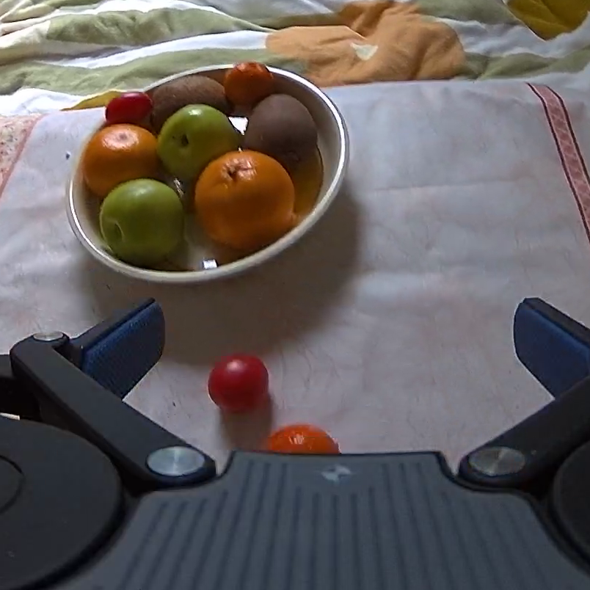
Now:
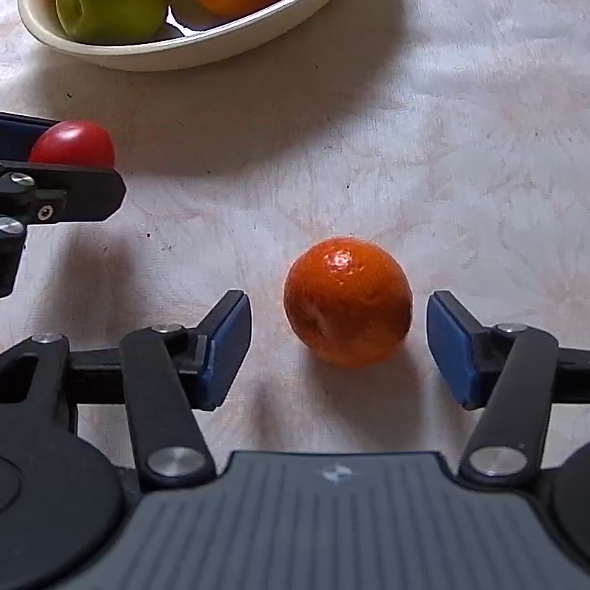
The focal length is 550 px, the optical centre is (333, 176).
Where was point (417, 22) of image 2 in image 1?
[365, 254]
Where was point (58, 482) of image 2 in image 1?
on the gripper
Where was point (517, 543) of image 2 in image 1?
on the gripper
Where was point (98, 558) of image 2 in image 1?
on the gripper
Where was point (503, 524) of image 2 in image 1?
on the gripper
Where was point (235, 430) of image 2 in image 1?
hidden
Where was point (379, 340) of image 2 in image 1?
hidden
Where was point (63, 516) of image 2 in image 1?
on the gripper
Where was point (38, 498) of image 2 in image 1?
on the gripper
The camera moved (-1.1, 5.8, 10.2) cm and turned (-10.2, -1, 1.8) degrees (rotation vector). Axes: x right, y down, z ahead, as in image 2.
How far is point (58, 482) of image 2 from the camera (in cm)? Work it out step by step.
Same point in image 1: it moves with the camera, so can't triangulate
Depth by eye ≈ 4.9 cm
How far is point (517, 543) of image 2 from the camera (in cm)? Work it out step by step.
Same point in image 1: it moves with the camera, so can't triangulate
Depth by eye ≈ 4.3 cm
